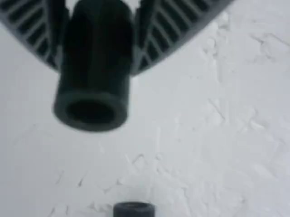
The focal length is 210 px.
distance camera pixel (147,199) I'd estimate 20.8 centimeters.
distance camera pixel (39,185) I'd estimate 19.9 centimeters.
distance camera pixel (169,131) I'd estimate 21.0 centimeters.
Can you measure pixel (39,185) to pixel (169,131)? ~13.7 centimeters
